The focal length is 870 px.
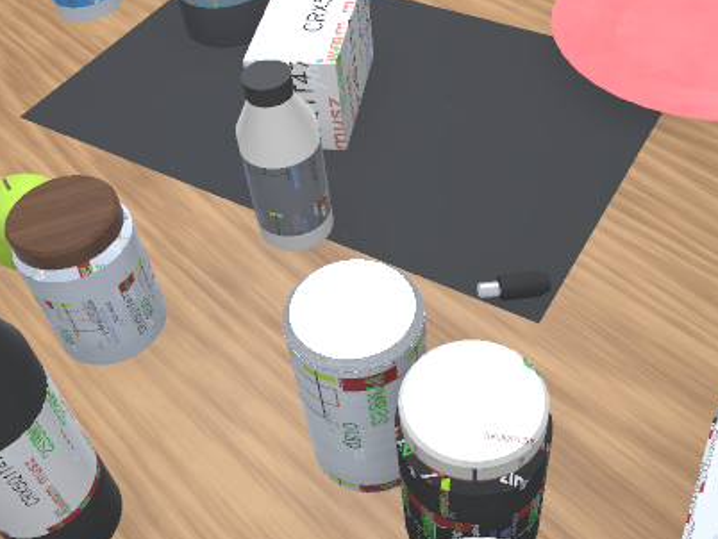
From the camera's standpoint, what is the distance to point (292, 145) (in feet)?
1.722

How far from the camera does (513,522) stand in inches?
15.20

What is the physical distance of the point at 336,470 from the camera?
456mm

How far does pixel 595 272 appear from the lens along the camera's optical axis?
0.556 m

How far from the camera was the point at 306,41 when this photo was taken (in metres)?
0.615

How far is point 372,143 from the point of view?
0.658 metres

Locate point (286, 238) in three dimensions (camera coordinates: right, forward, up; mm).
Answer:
(-48, 582, 21)

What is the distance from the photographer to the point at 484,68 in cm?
70.7

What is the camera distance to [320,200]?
571 millimetres
